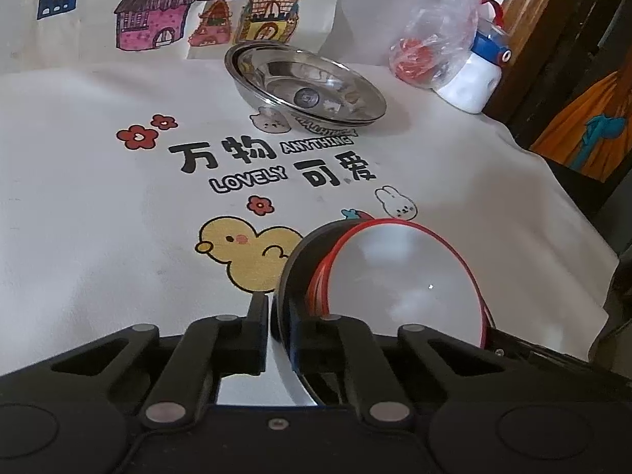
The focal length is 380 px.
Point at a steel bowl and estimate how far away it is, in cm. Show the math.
Location: (320, 96)
Opposite edges: (224, 59), (377, 119)
Size in pixels = sqrt((377 - 224)^2 + (119 - 59)^2) = 164 px
Real size ≈ 15.7 cm
Depth = focal length * real size / size in pixels = 380 * 15.7 / 164 = 36.4 cm
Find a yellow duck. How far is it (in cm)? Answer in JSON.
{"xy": [255, 258], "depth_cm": 23.0}
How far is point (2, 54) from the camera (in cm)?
25.8
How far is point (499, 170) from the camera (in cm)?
45.4
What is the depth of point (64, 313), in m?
0.164
